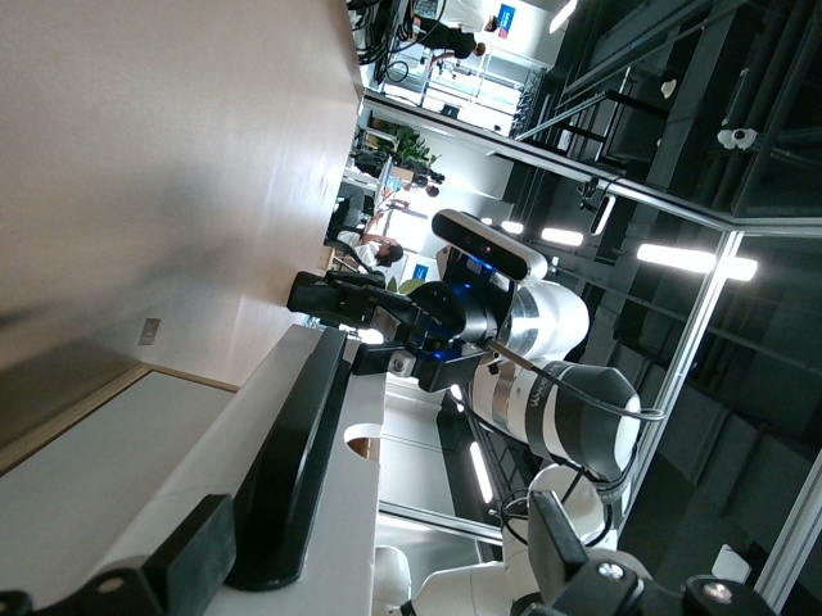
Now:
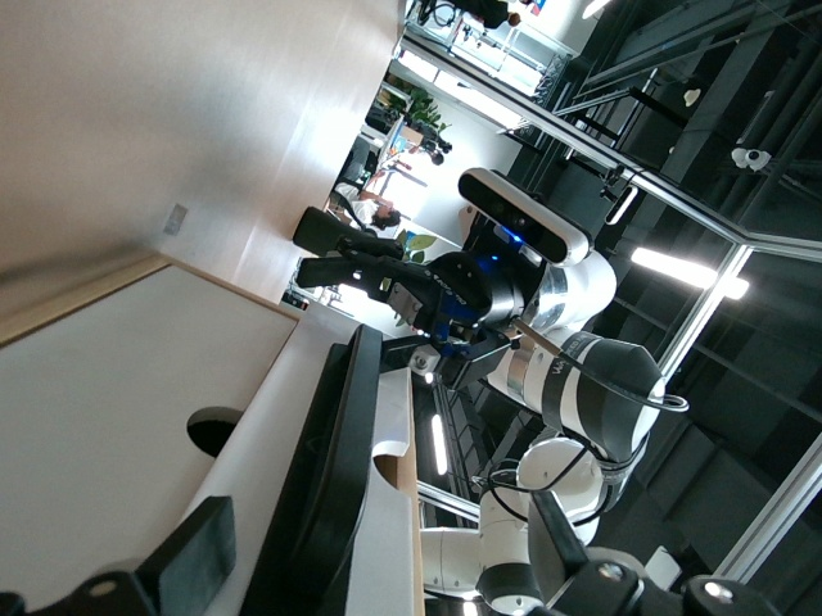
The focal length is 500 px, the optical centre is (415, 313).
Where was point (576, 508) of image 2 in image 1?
[582, 529]
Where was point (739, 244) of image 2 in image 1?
[728, 231]
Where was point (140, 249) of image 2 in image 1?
[119, 363]
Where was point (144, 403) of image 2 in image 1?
[118, 511]
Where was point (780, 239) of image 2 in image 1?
[766, 220]
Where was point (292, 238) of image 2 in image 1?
[286, 304]
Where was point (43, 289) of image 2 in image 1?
[27, 423]
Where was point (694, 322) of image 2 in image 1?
[699, 315]
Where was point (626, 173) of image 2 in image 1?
[601, 184]
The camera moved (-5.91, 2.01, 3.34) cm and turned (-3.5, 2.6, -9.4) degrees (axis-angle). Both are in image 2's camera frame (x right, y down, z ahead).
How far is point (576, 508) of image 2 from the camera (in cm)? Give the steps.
Match in image 1: (582, 529)
Lens distortion: small
With the camera's turn undone = (582, 529) rotated by (3.5, -2.6, 9.4) degrees = (520, 513)
Shift in x = 520 - 576 = -56 px
Pixels from centre = 520 - 415 = 105 px
Depth = (focal length * move right - pixels from centre * move ahead) / shift = (500 * (-5.91) - 105 * 3.34) / (-56) = (-2955 - 350.7) / (-56) = -3305.7 / (-56) = 59.0 cm
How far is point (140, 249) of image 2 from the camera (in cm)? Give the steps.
Match in image 1: (119, 363)
Lens distortion: small
With the camera's turn undone = (119, 363) rotated by (3.5, -2.6, 9.4) degrees = (86, 281)
Shift in x = 86 - 140 = -54 px
Pixels from centre = 86 - 415 = -329 px
Depth = (focal length * move right - pixels from centre * move ahead) / shift = (500 * (-5.91) - (-329) * 3.34) / (-54) = (-2955 - (-1098.86)) / (-54) = -1856.14 / (-54) = 34.4 cm
